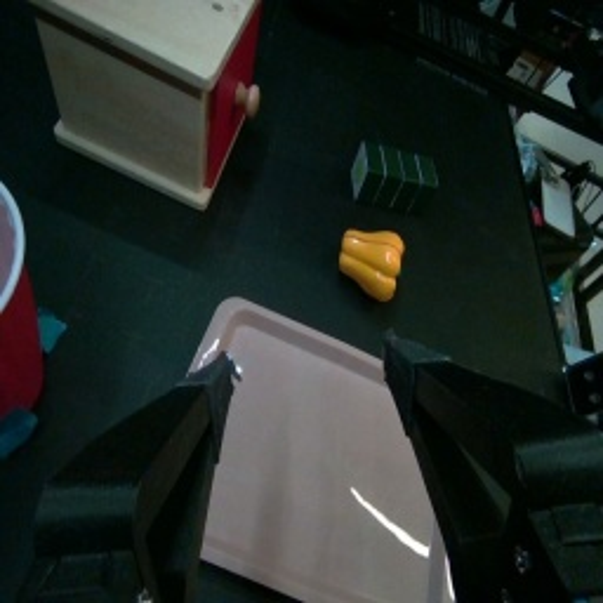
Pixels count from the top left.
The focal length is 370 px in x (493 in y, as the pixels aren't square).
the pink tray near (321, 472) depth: 272 mm.
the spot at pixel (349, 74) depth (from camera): 499 mm.
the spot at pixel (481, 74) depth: 595 mm.
